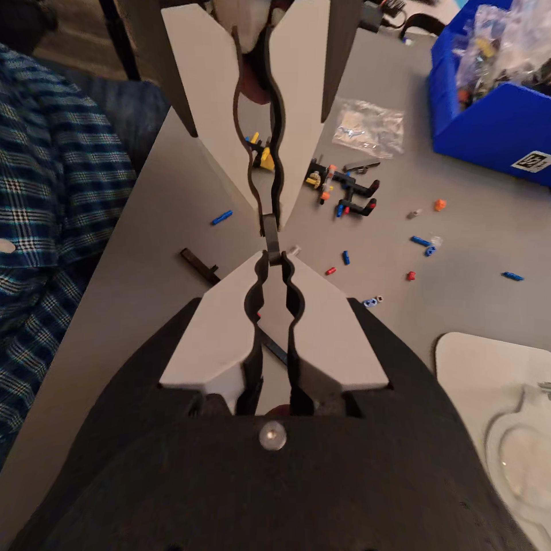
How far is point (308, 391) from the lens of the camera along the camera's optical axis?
74 millimetres

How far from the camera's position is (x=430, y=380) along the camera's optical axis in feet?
0.212

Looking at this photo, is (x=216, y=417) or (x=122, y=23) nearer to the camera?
(x=216, y=417)

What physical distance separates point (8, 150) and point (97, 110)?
14.3 cm

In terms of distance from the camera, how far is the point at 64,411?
0.180m

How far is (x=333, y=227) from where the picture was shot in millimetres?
278

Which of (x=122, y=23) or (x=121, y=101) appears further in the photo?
(x=122, y=23)

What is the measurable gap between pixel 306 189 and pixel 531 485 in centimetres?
37.2

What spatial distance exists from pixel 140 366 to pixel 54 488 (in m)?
0.027

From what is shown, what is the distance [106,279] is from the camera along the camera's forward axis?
0.709 feet

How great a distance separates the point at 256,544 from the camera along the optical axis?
3.7 cm

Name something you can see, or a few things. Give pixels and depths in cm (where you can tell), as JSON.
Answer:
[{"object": "partly built black assembly", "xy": [349, 182], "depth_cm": 29.2}, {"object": "glossy blue bin", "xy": [489, 131], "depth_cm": 29.9}, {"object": "crinkled clear plastic bag", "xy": [369, 131]}]

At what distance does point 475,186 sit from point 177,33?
16.48 inches

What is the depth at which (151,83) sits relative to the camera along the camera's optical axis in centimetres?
31.7

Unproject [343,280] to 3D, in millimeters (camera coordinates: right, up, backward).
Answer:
(75, -5, -257)

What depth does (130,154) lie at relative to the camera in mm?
284

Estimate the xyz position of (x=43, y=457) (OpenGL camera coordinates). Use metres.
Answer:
(-0.171, -0.134, -0.170)

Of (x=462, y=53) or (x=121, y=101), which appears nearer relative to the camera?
(x=121, y=101)
